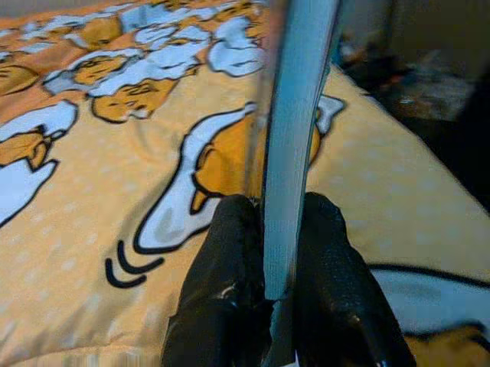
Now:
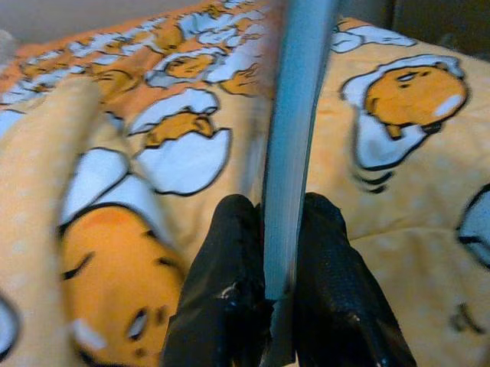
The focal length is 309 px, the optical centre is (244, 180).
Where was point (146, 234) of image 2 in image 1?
out of view
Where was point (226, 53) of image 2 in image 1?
[141, 58]
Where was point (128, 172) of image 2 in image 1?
out of view
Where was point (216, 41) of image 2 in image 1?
[145, 41]
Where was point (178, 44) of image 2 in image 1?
[111, 39]
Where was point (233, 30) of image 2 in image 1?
[171, 30]
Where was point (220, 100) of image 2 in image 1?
[76, 122]
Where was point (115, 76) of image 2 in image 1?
[13, 72]
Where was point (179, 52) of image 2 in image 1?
[106, 49]
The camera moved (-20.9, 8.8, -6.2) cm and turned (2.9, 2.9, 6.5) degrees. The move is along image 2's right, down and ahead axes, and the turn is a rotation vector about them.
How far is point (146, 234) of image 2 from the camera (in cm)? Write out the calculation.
Match in image 1: out of view, so can't triangulate
Estimated depth ≈ 23.2 cm
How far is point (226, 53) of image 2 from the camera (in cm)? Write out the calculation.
Match in image 1: (141, 58)
Lens distortion: small
Corrected for the turn = (141, 58) rotated by (-2.9, -2.9, -6.5) degrees = (113, 87)
Disparity in x = 113 − 226 = -113 px
Pixels from centre = 113 − 244 = -131 px
Depth = (focal length × move right − pixels from centre × move ahead) ÷ disparity = (309 × (-20.9) − (-131) × (-6.2)) ÷ (-113) = (-6458.1 − 812.2) ÷ (-113) = -7270.3 ÷ (-113) = 64.3 cm
